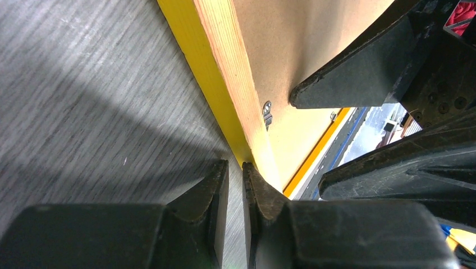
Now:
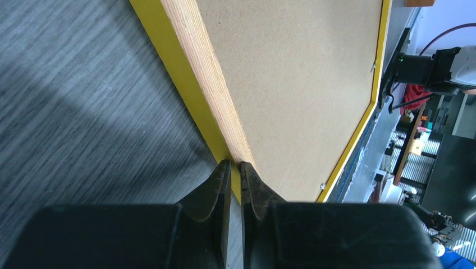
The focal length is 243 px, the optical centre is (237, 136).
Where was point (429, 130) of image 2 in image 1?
hidden
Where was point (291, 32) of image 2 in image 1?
out of view
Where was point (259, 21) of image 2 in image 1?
out of view
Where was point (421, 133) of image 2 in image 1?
hidden
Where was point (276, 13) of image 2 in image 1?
out of view
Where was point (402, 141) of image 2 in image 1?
hidden
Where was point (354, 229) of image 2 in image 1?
on the gripper
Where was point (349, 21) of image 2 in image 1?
out of view
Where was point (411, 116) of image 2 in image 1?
hidden
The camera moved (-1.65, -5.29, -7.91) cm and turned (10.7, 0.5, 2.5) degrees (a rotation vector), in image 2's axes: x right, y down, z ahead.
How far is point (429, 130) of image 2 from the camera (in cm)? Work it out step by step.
Same point in image 1: hidden, so can't triangulate
Estimated depth ≈ 308.7 cm
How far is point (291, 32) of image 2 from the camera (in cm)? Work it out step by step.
Same point in image 1: out of view, so can't triangulate
Estimated depth ≈ 17.6 cm
